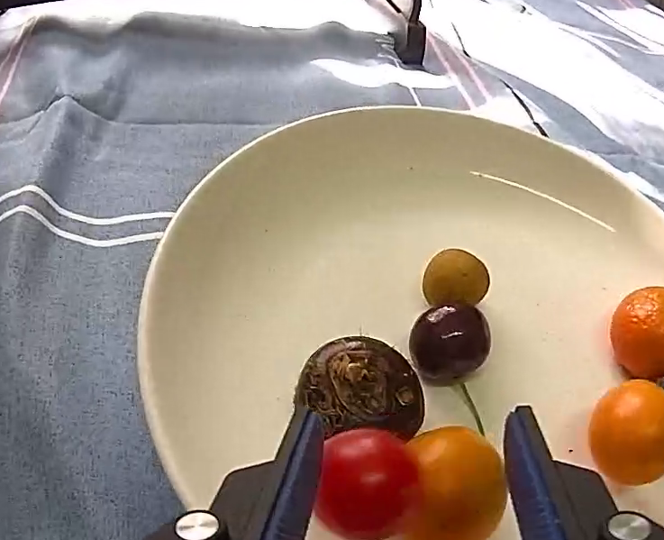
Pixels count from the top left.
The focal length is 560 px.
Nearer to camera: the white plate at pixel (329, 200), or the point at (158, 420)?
The point at (158, 420).
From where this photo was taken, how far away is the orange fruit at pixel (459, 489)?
0.141m.
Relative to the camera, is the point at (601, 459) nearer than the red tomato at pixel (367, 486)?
No.
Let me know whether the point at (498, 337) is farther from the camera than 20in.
No.
